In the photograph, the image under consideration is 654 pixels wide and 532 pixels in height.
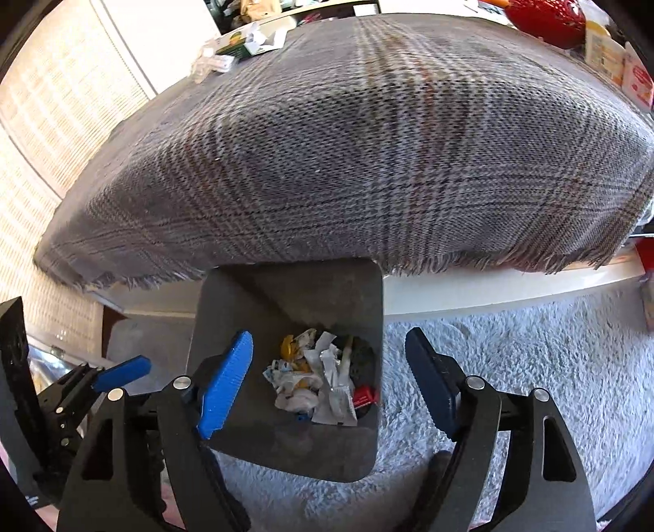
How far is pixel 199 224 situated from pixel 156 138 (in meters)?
0.08

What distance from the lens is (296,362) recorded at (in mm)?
196

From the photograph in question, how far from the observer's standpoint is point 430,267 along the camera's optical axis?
215 millimetres

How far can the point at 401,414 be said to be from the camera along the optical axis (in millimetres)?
342

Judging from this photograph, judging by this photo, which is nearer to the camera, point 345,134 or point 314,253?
point 345,134

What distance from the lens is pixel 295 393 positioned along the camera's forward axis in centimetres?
18.4

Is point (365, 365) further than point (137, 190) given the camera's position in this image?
Yes

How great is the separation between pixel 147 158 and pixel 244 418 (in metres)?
0.22

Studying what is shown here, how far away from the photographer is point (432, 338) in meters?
0.39

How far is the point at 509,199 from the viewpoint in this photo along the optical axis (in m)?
0.13

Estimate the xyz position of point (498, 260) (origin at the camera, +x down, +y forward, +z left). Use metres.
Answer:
(-0.009, 0.198, -0.162)

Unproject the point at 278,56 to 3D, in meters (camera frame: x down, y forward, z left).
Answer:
(-0.199, 0.170, 0.046)

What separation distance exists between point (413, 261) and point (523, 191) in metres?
0.11

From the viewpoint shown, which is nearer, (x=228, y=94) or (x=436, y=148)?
(x=436, y=148)

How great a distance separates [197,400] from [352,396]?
13.3cm

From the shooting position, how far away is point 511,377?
313 millimetres

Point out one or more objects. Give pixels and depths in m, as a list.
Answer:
- counter (408, 150): 0.108 m

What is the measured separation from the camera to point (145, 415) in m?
0.06
